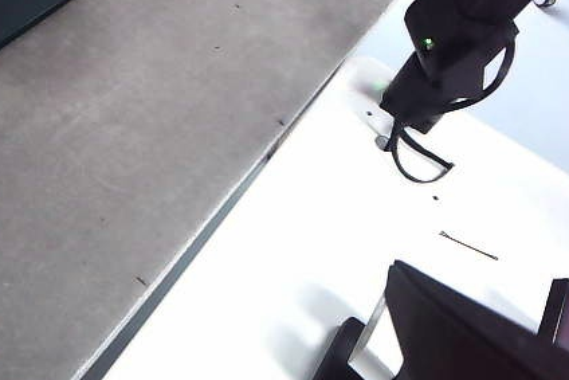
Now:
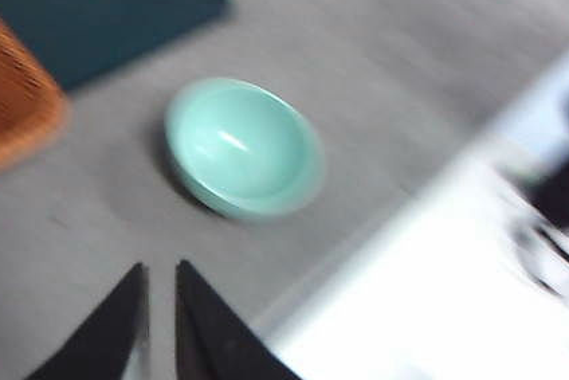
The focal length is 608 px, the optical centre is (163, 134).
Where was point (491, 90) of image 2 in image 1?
[349, 18]
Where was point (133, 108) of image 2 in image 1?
[4, 91]
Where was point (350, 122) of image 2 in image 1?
[222, 70]
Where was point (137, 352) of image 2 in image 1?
on the gripper
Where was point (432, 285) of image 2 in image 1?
[315, 207]
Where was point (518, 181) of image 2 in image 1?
[382, 98]
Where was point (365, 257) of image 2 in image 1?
[251, 193]
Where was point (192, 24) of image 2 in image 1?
out of view
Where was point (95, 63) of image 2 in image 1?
out of view
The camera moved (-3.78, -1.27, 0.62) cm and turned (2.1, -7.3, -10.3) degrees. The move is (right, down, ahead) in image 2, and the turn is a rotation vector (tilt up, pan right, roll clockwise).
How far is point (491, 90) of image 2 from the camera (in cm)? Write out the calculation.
In image 1: (349, 18)
Lens distortion: small
With the camera's turn undone = (349, 18) rotated by (-2.1, 7.3, 10.3) degrees = (453, 79)
Disparity in x = 453 - 491 = -38 px
Pixels from centre = 453 - 163 = 290 px
Depth = (focal length · move right - pixels from centre · move ahead) / disparity = (608 · (-3.78) - 290 · 0.62) / (-38) = (-2298.24 - 179.8) / (-38) = -2478.04 / (-38) = 65.2 cm
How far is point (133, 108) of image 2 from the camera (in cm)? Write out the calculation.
In image 1: (4, 91)
Lens distortion: small
With the camera's turn undone = (4, 91) rotated by (-2.1, 7.3, 10.3) degrees = (92, 94)
Disparity in x = 92 - 133 = -41 px
Pixels from centre = 92 - 163 = -71 px
Depth = (focal length · move right - pixels from centre · move ahead) / disparity = (608 · (-3.78) - (-71) · 0.62) / (-41) = (-2298.24 - (-44.02)) / (-41) = -2254.22 / (-41) = 55.0 cm
